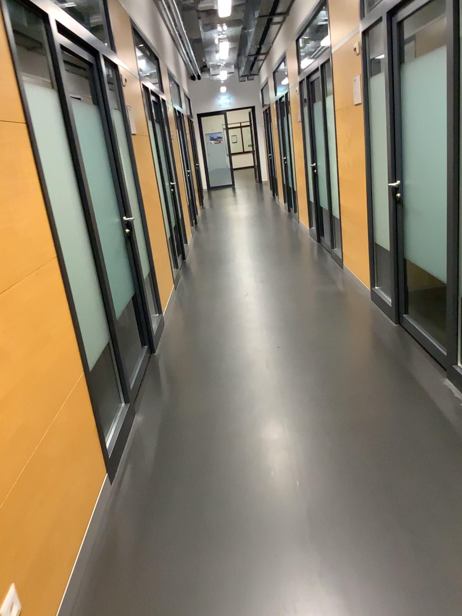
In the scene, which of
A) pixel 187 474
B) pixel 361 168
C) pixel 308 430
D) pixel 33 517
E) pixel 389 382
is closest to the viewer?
pixel 33 517

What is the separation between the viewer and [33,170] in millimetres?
1905

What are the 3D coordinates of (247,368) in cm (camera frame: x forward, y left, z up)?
(334, -12, -44)

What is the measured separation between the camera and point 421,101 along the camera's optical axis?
2857mm

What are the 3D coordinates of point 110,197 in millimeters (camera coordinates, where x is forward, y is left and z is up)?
(3363, 783, 682)

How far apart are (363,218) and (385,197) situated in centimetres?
75

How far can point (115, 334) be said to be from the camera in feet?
12.0

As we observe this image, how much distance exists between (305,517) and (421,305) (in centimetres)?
248

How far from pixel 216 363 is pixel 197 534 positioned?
5.19 feet

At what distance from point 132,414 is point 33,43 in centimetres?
299

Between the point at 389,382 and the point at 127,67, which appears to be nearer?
the point at 389,382

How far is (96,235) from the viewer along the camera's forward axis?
2639mm

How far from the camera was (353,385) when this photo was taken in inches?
116

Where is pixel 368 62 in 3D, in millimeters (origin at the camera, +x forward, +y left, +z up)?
(3564, -962, 1660)

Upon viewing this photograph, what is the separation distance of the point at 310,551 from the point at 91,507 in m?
0.88

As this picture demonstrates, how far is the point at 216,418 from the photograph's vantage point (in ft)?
9.12

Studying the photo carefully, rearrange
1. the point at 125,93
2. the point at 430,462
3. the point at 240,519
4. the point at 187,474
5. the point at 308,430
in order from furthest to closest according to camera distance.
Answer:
the point at 125,93 → the point at 308,430 → the point at 187,474 → the point at 430,462 → the point at 240,519

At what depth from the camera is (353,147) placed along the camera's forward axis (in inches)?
169

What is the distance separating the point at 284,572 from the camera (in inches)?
68.5

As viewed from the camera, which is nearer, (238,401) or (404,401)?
(404,401)

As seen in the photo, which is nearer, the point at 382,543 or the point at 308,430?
the point at 382,543

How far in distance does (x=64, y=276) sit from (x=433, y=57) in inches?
83.0

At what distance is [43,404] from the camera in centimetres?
173
